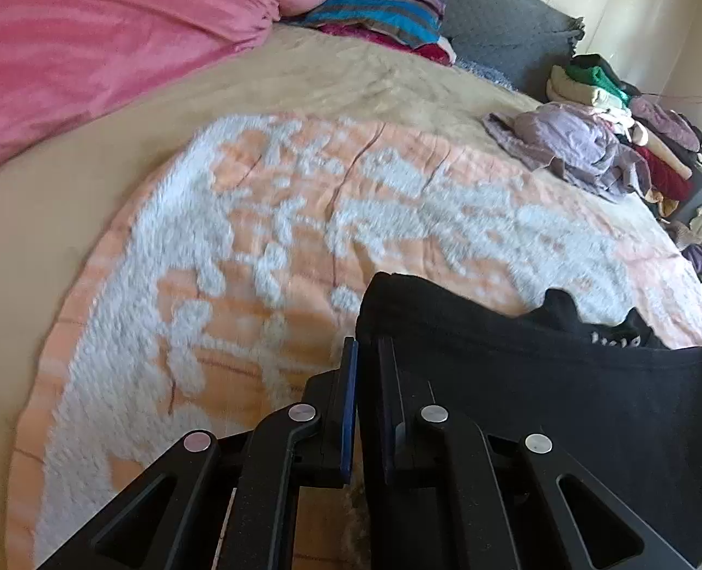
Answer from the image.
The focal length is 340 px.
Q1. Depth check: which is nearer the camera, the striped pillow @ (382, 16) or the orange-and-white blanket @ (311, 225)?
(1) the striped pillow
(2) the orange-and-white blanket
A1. 2

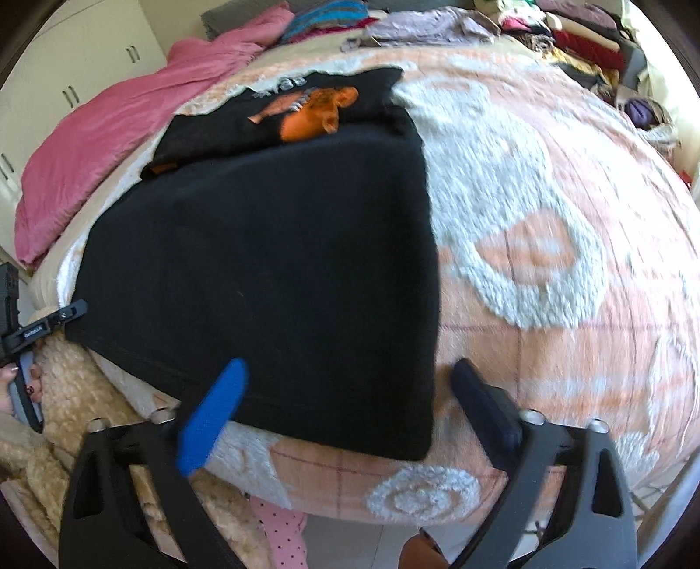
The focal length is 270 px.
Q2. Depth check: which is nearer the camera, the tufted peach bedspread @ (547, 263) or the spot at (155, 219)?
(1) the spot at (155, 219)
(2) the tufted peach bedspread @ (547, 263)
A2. 2

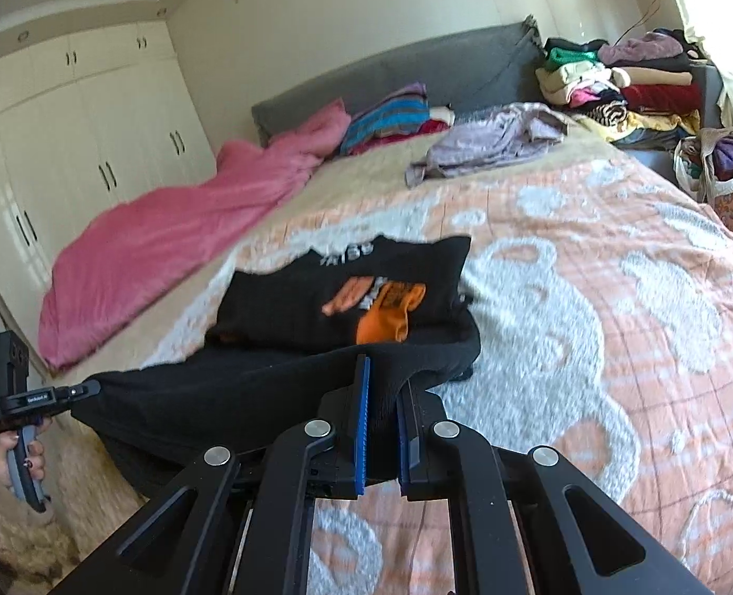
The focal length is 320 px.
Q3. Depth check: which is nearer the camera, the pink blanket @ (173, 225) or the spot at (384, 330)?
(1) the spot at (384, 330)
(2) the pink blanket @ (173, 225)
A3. 1

